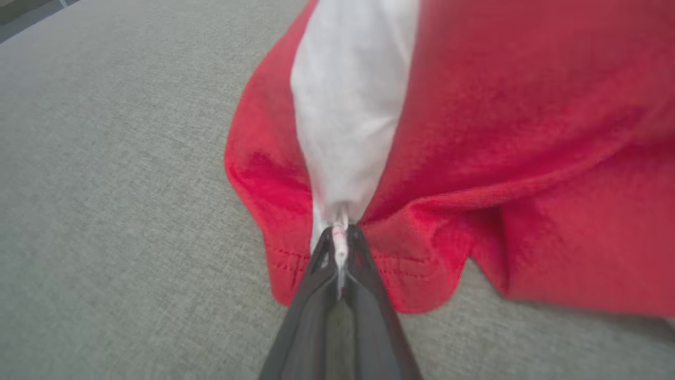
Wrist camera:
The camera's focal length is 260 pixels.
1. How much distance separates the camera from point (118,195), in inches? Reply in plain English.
The range from the camera to point (118,195) is 4.2 inches.
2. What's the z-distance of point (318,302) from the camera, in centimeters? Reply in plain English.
Point (318,302) appears at a camera distance of 6.5 centimeters.
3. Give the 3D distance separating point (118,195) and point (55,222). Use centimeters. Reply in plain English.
Point (118,195) and point (55,222) sit about 3.3 centimeters from each other.
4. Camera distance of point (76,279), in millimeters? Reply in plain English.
In this image, the depth of point (76,279) is roughly 95 millimeters.
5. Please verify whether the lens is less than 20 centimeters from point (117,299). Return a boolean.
True
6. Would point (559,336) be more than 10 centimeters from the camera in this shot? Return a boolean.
False
